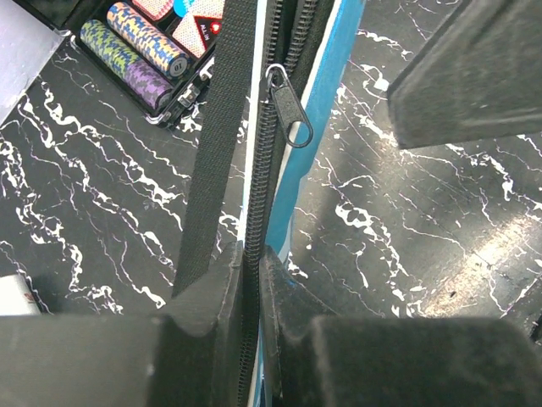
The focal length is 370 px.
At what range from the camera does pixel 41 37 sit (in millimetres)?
546

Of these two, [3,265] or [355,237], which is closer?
[355,237]

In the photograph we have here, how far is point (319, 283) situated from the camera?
429mm

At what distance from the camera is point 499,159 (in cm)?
40.2

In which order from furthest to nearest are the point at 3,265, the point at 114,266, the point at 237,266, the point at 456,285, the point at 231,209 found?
the point at 3,265 → the point at 114,266 → the point at 231,209 → the point at 456,285 → the point at 237,266

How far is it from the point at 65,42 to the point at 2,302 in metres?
0.399

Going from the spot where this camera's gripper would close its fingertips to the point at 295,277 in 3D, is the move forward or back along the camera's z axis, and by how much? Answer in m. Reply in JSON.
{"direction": "forward", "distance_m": 0.288}

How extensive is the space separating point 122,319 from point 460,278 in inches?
16.81

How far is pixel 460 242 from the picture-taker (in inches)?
15.78

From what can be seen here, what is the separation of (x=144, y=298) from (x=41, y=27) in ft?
1.424

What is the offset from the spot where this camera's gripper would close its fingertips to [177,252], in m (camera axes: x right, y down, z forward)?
(-0.114, 0.045, 0.327)

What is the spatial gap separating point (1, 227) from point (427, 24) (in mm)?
664

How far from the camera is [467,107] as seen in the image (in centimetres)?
7.5

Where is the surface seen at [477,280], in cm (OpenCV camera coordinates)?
(21.7, 8.1, 39.2)

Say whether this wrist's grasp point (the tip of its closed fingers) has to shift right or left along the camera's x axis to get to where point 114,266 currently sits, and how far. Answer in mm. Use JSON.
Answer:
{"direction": "left", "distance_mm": 207}

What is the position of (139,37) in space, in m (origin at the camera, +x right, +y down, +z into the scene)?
(-0.174, -0.219, 0.478)

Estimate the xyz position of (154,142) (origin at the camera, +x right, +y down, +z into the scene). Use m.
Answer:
(-0.162, -0.084, 0.504)

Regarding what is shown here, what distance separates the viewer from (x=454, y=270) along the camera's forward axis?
1.308 feet

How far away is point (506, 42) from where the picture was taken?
2.77 inches

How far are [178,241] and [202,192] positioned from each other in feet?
1.128

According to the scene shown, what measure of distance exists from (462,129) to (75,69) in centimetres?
61.8

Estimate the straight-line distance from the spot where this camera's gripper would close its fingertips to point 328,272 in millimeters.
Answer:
296

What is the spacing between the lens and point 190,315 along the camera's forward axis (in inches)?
3.06

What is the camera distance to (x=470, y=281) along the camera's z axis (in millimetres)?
394

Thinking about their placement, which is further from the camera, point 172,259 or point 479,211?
point 172,259

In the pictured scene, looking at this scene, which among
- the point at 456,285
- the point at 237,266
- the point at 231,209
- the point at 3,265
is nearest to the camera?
the point at 237,266
